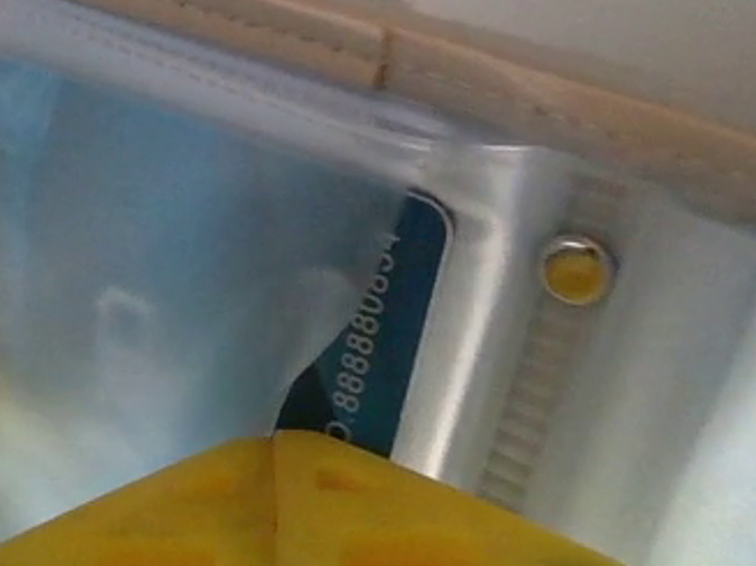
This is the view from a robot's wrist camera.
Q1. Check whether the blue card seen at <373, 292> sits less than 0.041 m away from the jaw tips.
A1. yes

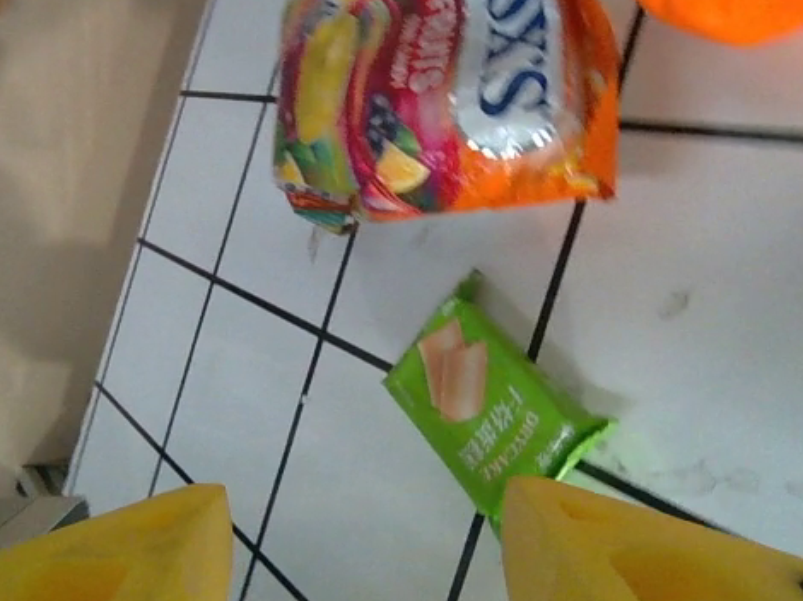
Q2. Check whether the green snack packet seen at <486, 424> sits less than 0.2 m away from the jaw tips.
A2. yes

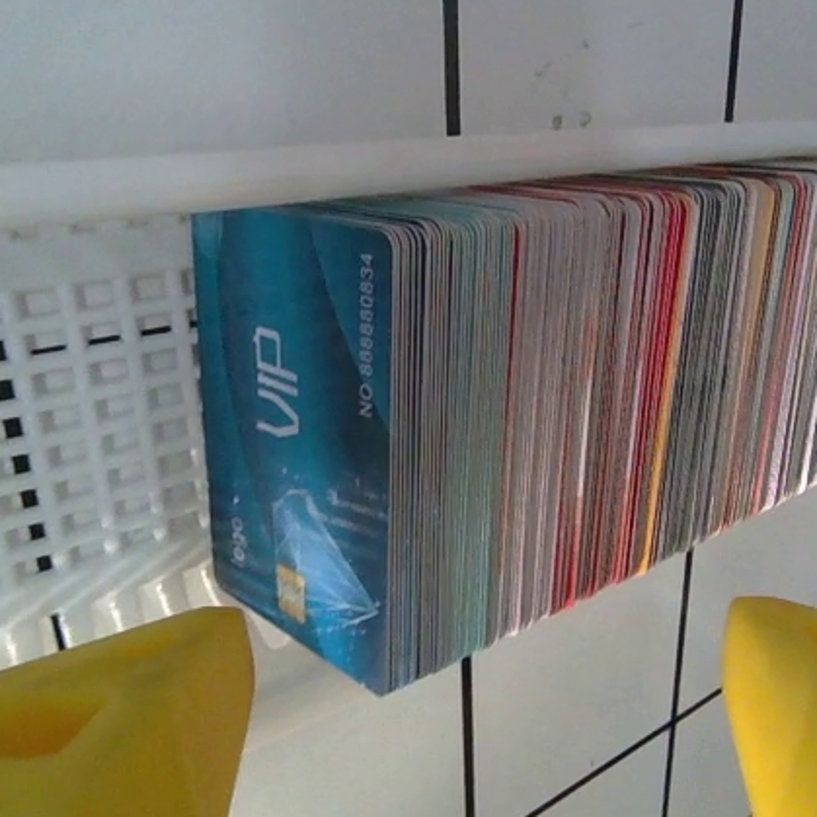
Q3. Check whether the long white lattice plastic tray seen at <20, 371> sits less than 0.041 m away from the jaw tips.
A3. no

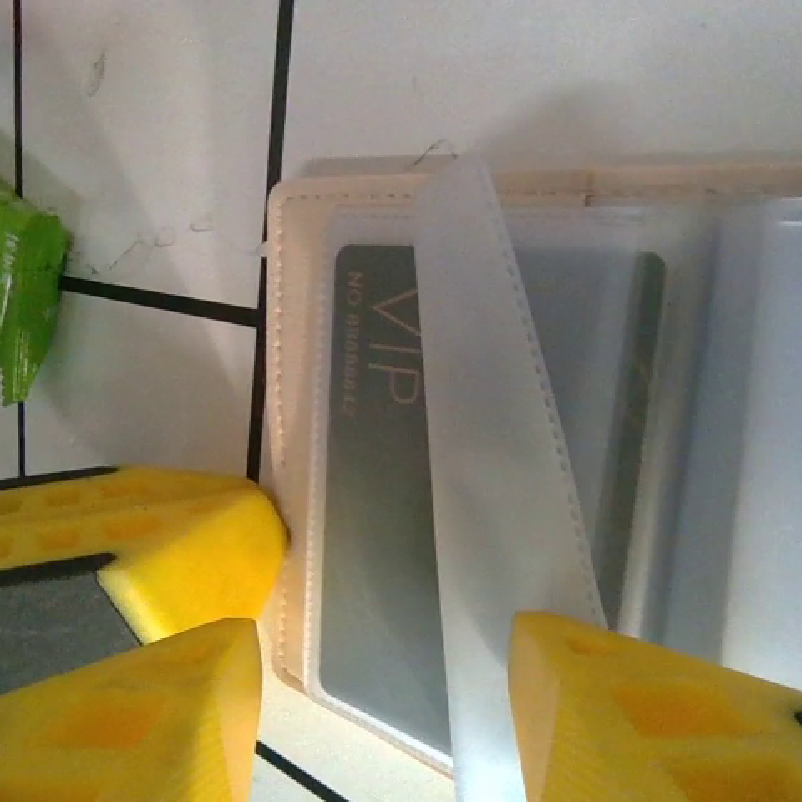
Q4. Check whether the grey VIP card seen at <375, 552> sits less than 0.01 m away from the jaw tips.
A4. no

